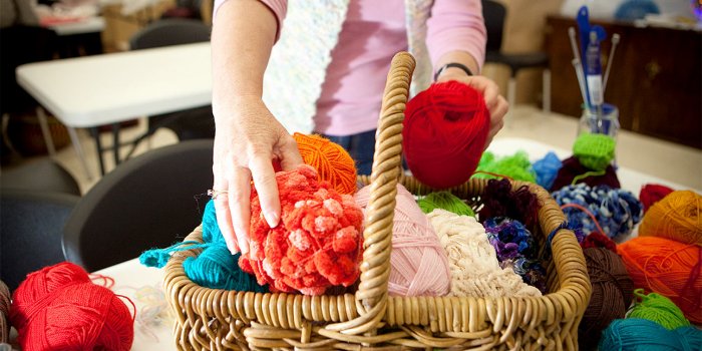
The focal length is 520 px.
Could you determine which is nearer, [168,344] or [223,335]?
[223,335]

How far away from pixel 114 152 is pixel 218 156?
158 centimetres

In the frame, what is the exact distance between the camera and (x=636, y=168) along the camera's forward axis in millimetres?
2840

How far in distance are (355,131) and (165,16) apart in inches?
143

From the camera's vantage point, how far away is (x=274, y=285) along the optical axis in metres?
0.49

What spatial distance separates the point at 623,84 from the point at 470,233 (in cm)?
316

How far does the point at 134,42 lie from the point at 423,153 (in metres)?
1.94

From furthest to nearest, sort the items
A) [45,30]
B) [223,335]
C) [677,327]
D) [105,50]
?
[105,50] > [45,30] > [677,327] > [223,335]

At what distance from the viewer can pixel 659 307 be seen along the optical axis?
63cm

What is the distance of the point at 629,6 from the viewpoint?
3176mm

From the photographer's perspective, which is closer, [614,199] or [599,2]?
[614,199]

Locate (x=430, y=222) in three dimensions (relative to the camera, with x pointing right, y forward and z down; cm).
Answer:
(9, 59, 5)

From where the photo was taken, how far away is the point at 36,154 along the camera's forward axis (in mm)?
3082

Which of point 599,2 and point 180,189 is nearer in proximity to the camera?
point 180,189

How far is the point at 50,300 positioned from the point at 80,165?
2.60 meters

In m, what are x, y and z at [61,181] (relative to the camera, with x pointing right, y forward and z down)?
(-0.82, 1.49, 0.02)

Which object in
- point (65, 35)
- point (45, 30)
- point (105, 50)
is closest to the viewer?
point (45, 30)

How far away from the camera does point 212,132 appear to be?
189 cm

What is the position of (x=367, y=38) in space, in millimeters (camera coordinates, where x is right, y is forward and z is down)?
(30, 947, -247)

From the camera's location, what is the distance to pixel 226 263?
53 cm

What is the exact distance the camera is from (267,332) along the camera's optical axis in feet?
1.57

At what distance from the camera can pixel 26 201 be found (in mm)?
1049

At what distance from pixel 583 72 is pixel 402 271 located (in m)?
0.72
